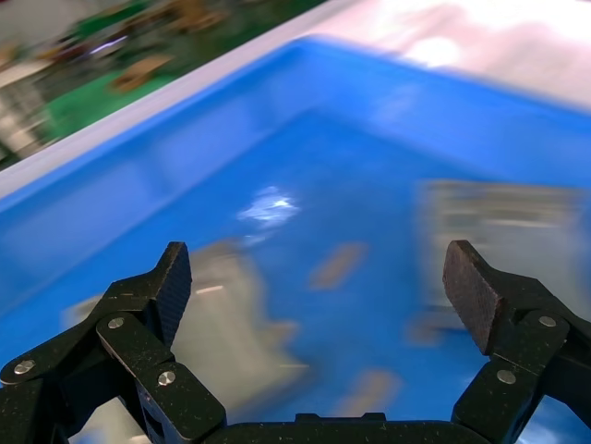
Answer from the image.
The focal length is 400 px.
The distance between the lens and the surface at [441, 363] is 22.5 cm.
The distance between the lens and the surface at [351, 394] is 22.2 cm.
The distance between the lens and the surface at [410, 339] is 23.8 cm.
